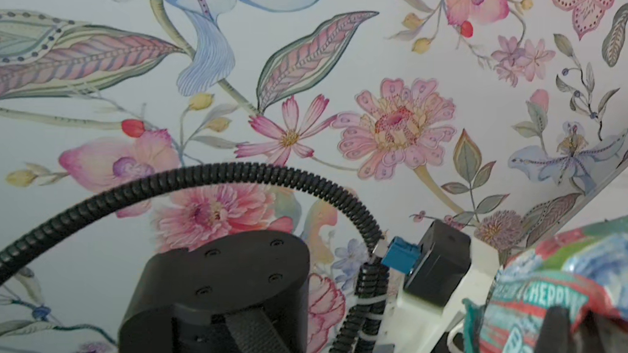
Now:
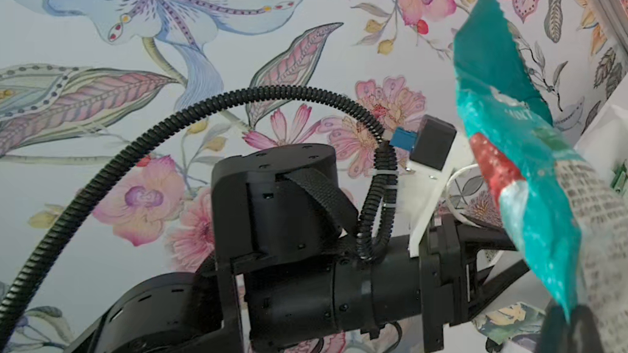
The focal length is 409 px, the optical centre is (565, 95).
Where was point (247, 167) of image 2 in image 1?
[180, 292]
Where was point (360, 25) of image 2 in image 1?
[398, 17]
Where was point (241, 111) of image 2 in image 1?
[250, 94]
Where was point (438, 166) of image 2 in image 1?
[439, 302]
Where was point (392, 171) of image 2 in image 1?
[378, 299]
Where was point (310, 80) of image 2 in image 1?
[332, 70]
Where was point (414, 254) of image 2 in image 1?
out of view
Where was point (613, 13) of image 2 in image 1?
out of view
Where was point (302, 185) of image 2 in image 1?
[243, 338]
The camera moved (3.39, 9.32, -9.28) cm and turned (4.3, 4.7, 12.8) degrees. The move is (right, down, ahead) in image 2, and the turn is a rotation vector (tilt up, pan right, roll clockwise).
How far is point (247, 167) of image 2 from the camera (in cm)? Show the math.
Same point in image 1: (180, 292)
Lens distortion: small, but non-square pixels can throw off triangulation
Depth ≈ 26.0 cm
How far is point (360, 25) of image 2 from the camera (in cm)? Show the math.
Same point in image 1: (398, 17)
Lens distortion: small
With the camera's turn undone = (398, 17) rotated by (-4.3, -4.7, -12.8) degrees = (349, 90)
Parallax in y = 90 − 25 = 65 px
Pixels from centre = 90 − 95 = -5 px
Depth = (focal length × move down − pixels from centre × move ahead) / parallax = (409 × 9.32 − (-5) × (-9.28)) / 65 = (3811.88 − 46.4) / 65 = 3765.48 / 65 = 57.9 cm
